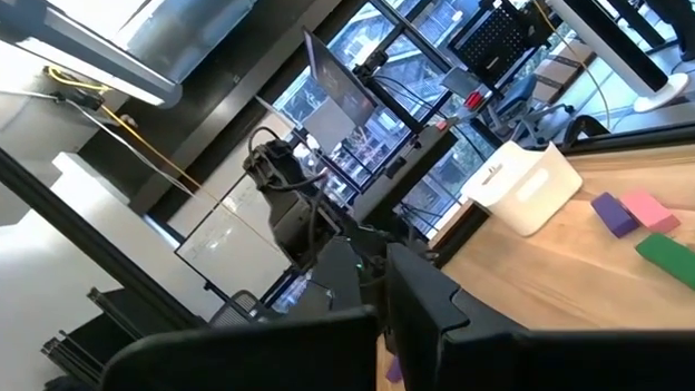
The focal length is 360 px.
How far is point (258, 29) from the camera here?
3600 millimetres

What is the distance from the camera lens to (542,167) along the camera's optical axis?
517 mm

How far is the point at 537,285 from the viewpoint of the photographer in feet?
1.461

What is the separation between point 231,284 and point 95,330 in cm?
111.0

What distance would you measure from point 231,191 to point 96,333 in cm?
151.0

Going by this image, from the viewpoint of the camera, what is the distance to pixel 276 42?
11.858 ft

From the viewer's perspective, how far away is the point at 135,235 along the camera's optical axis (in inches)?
139.55

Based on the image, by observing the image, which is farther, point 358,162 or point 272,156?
point 358,162

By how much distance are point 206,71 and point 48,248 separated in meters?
2.136

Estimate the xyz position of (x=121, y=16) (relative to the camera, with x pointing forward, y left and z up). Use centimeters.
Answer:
(247.8, 153.4, 122.0)

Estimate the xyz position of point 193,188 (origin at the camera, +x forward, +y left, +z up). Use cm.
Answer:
(378.4, 159.7, 6.9)

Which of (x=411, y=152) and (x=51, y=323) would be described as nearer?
(x=411, y=152)

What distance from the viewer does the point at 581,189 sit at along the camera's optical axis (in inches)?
20.43

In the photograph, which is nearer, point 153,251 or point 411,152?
point 411,152

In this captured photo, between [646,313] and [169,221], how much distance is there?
13.451ft

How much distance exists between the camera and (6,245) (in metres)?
2.935

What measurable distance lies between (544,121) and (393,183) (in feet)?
9.725

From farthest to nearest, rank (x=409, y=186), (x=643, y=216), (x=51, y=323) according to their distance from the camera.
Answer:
(x=51, y=323), (x=409, y=186), (x=643, y=216)

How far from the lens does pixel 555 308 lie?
1.293 feet

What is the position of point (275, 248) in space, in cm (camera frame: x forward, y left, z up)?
(346.7, 68.1, -50.9)

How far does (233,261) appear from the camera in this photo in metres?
3.472

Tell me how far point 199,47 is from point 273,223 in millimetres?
2958

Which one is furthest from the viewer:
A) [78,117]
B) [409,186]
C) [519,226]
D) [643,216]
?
[78,117]
